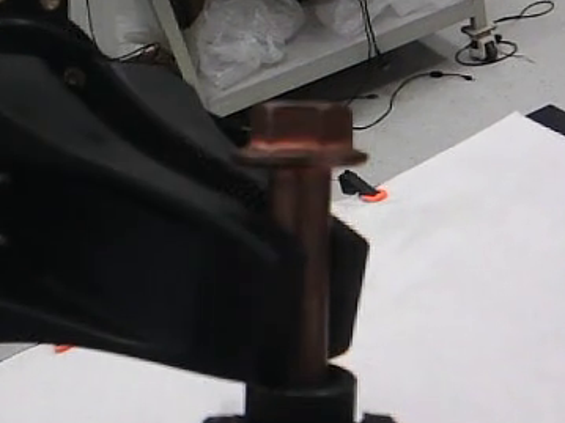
How far back from the lens is the point at (249,257)?

approximately 112mm

The point at (282,320) and the point at (249,257): distance?

approximately 10mm

Checking: how far is the point at (222,260) from my camera right now?

approximately 115mm

nearer the camera? the point at (282,320) or the point at (430,93)

the point at (282,320)

how far away is the point at (153,346) from the camera in this shot

approximately 128mm

Can you tell me which is farther away, the point at (389,162) or the point at (110,38)?

the point at (110,38)

